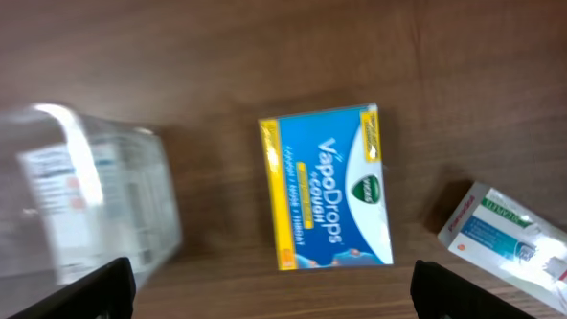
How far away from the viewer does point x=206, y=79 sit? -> 25.1 cm, roughly.
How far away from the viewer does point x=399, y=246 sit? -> 24.0 cm, roughly.
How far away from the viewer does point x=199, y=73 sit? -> 25.1 cm, roughly.
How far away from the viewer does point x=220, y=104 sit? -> 25.1 cm, roughly.
